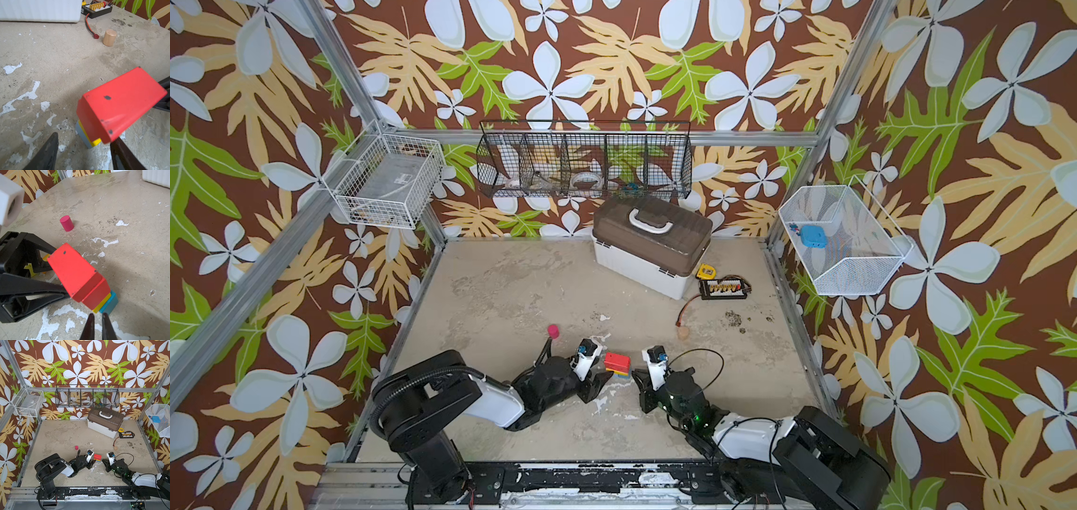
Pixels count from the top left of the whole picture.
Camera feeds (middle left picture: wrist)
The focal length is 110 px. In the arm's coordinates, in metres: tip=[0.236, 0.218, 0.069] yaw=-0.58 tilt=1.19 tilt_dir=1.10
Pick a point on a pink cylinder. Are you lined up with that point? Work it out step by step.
Pink cylinder: pixel (67, 223)
Going straight down, the gripper lands at: (108, 330)
Error right in the picture ~ -0.091 m
Error up in the picture ~ 0.234 m
Picture right, in the arm's axes = (cos(yaw), sin(yaw)) = (cos(-0.58), sin(-0.58)) = (0.836, -0.548)
Picture up, in the arm's axes = (-sin(yaw), cos(yaw)) = (0.548, 0.836)
Move = error right * picture right + error up * picture up = -0.091 * (0.836, -0.548) + 0.234 * (0.548, 0.836) = (0.052, 0.245) m
Target = tip + move = (0.236, 0.218) + (0.052, 0.245) = (0.288, 0.463) m
Distance to move = sqrt(0.052**2 + 0.245**2) = 0.250 m
Lined up (within 0.02 m)? 0.250 >= 0.02, so no
